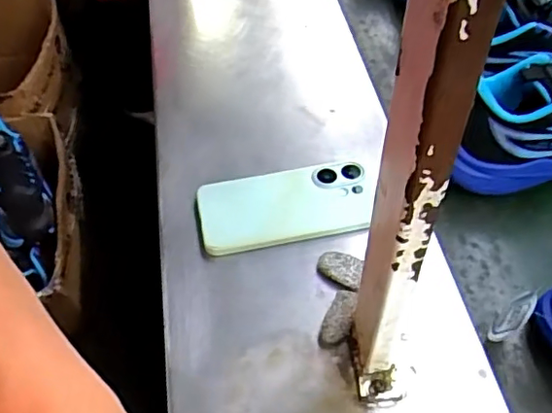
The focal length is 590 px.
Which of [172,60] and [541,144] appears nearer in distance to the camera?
[541,144]

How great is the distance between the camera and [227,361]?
44.8cm

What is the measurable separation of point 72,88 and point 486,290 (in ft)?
3.12

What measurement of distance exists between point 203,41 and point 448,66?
56.0 cm

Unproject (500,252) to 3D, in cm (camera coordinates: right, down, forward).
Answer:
(20.5, 4.2, 53.5)

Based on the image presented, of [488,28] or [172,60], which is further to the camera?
[172,60]

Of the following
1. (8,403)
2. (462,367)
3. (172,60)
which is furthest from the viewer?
(172,60)

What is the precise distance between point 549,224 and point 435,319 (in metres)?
0.18

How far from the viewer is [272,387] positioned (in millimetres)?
434

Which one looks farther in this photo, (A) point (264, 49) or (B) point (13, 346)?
(A) point (264, 49)

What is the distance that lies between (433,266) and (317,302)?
0.10 m

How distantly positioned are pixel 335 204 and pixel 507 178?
6.54 inches

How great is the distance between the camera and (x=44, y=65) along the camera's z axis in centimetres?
102.7

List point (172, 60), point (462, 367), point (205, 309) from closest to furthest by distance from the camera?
point (462, 367), point (205, 309), point (172, 60)

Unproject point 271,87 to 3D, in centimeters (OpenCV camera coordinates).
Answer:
(-0.5, -13.6, 67.6)

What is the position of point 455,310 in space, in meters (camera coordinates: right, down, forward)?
(0.138, 0.080, 0.451)

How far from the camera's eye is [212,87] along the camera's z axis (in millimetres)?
687

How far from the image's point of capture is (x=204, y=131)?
2.103 ft

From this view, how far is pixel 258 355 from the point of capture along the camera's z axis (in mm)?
450

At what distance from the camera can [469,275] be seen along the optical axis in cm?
51.3

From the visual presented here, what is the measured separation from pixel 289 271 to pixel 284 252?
2.1 cm

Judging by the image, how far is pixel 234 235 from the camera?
1.677ft

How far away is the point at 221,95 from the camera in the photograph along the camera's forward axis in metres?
0.68
